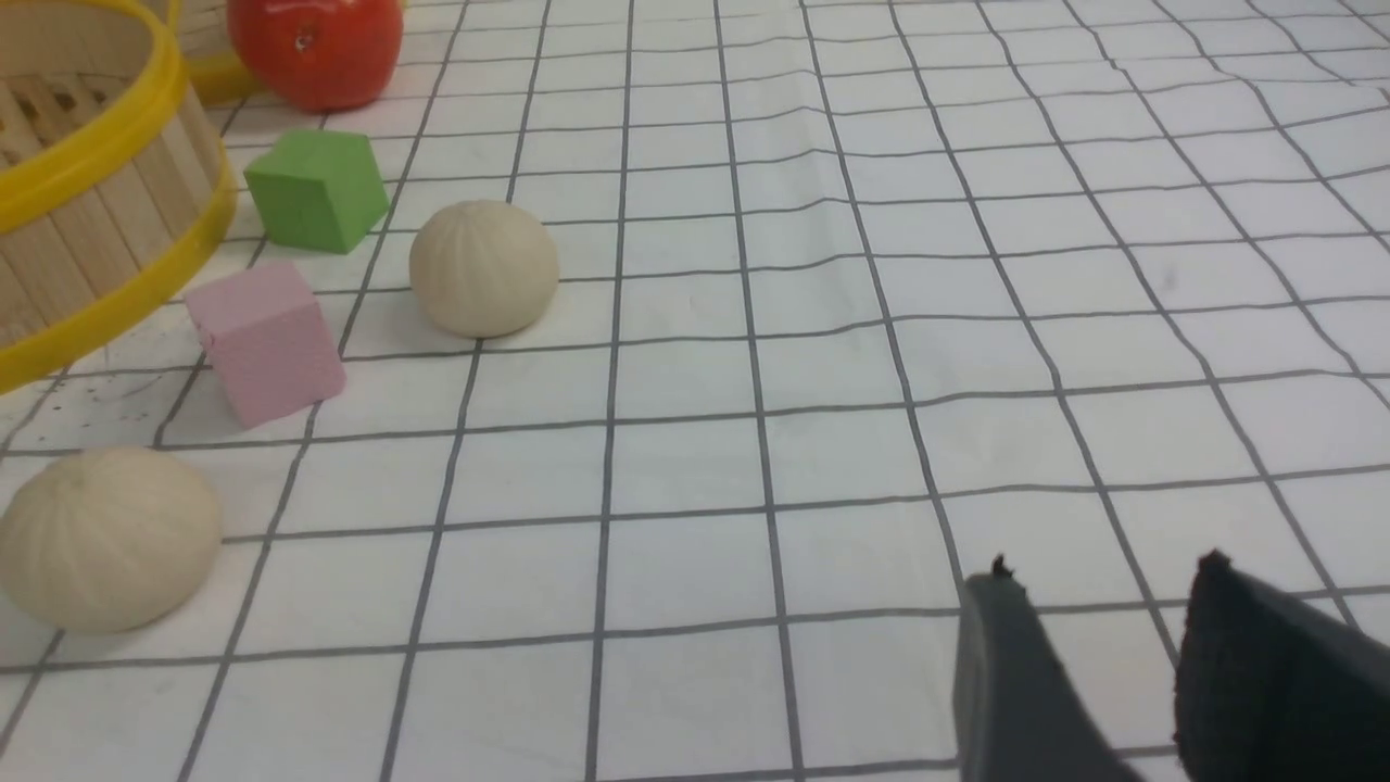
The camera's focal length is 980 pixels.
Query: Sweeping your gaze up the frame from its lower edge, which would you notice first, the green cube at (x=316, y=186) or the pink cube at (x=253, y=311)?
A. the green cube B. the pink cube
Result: B
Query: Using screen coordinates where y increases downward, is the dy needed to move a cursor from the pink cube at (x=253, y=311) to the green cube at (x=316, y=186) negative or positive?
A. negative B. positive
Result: A
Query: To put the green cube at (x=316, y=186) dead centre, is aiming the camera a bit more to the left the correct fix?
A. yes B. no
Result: A
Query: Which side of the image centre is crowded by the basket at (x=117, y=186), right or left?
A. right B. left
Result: B
